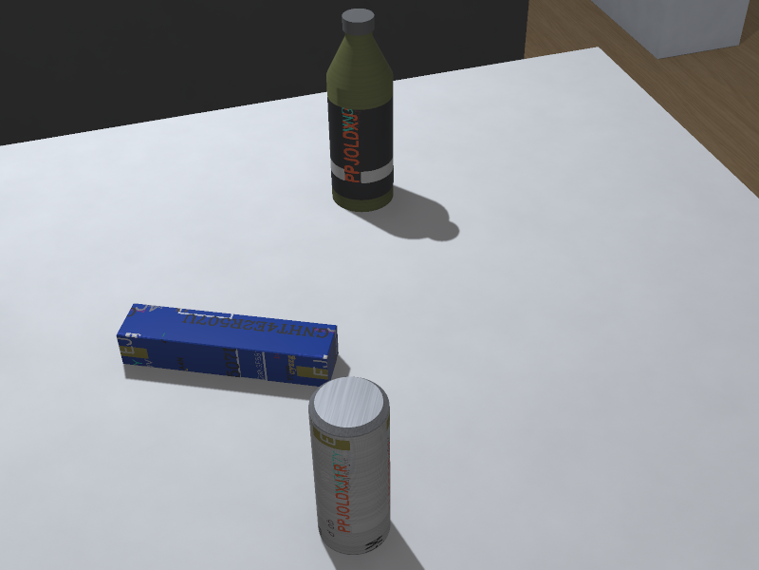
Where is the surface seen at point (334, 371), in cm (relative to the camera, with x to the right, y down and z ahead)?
(-3.9, 7.5, 86.0)

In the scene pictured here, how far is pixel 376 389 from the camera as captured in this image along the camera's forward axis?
2.157 feet

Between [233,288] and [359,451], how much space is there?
0.34 m

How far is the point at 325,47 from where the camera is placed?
4.792 ft

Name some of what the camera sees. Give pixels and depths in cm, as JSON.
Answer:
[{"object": "can", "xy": [351, 464], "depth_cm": 64.9}]

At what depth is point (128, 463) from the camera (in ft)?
2.58

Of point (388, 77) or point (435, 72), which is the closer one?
point (388, 77)

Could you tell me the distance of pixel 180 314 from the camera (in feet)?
2.84

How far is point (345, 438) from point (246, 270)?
368mm

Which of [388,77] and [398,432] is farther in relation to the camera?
[388,77]

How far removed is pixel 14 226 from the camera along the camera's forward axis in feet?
3.37

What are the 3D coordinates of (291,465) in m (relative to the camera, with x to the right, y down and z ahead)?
(-0.068, 0.141, 0.781)

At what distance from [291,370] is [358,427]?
215mm

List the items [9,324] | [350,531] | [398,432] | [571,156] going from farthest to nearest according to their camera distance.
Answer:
[571,156], [9,324], [398,432], [350,531]

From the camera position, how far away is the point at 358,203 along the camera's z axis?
3.384ft

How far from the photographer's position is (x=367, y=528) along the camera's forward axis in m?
0.70

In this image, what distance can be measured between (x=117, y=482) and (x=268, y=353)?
0.16 m

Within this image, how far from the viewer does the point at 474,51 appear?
5.064 ft
